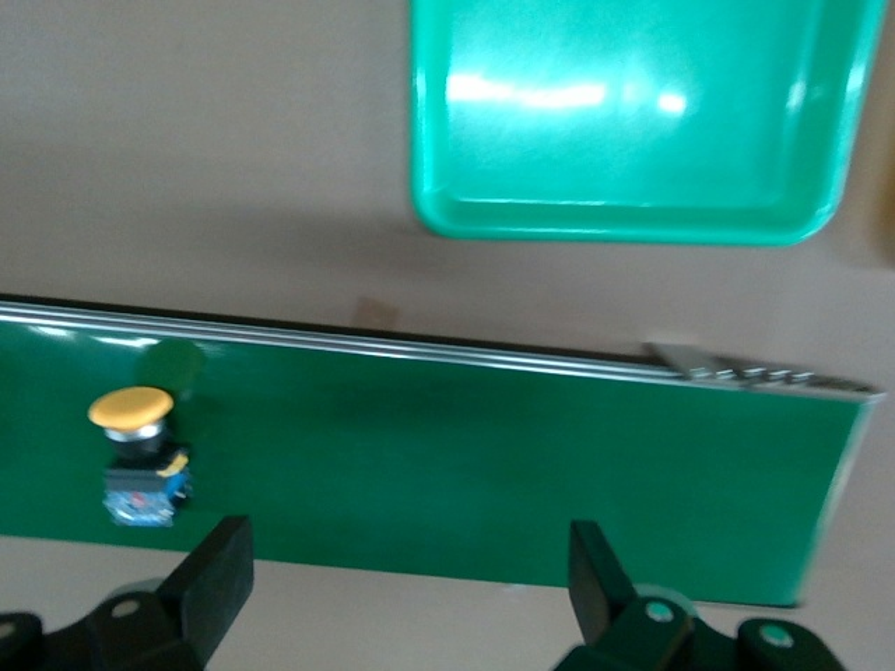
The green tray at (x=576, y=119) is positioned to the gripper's right.
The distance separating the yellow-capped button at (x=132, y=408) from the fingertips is 0.220m.
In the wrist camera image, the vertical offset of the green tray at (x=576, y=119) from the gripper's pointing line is 0.172m up.
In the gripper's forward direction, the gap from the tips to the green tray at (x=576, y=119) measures 0.184m.
